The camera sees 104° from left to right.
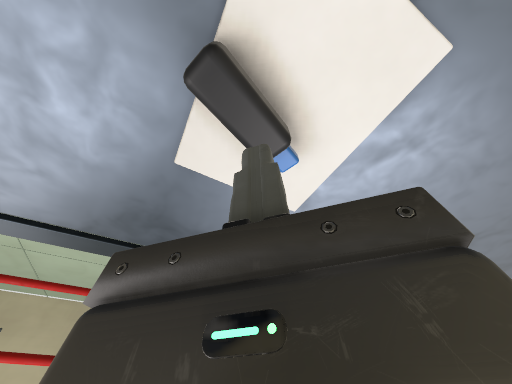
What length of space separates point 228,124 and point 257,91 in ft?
0.15

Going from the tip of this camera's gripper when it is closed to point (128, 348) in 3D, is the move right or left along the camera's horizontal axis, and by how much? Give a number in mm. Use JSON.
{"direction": "left", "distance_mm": 33}

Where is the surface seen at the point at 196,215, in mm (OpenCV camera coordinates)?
(-112, 44, 380)

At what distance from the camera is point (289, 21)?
19.3 centimetres

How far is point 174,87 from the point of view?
23.6 centimetres

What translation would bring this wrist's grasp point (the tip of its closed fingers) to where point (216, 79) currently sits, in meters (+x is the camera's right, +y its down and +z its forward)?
(-0.038, -0.078, 0.035)

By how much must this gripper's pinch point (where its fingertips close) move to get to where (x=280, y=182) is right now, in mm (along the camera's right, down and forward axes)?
(11, 21, -47)

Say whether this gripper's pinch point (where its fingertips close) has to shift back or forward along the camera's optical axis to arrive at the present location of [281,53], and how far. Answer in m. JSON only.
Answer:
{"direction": "forward", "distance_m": 0.059}

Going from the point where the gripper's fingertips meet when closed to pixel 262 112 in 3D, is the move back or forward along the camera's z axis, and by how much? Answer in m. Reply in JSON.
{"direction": "forward", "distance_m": 0.056}

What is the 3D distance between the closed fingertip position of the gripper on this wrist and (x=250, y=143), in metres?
0.08

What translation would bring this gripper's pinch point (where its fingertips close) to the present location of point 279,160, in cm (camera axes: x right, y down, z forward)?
(2.7, -1.4, 10.0)

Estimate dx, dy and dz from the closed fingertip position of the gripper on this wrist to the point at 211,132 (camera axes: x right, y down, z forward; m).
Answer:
(-0.061, -0.053, 0.116)

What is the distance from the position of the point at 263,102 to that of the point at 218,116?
4.9 centimetres

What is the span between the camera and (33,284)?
1.19 m

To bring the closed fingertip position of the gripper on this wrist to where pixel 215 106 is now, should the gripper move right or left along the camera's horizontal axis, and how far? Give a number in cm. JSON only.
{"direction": "left", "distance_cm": 4.3}

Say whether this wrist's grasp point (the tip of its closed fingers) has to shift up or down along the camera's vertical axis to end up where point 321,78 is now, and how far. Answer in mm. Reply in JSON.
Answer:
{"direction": "up", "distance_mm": 101}

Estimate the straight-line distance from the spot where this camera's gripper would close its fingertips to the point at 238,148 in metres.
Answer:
0.14

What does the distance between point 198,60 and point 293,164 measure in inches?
5.87

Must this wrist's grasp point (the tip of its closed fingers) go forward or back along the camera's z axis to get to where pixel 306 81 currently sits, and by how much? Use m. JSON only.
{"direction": "forward", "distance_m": 0.076}

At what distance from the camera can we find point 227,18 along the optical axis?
0.19m
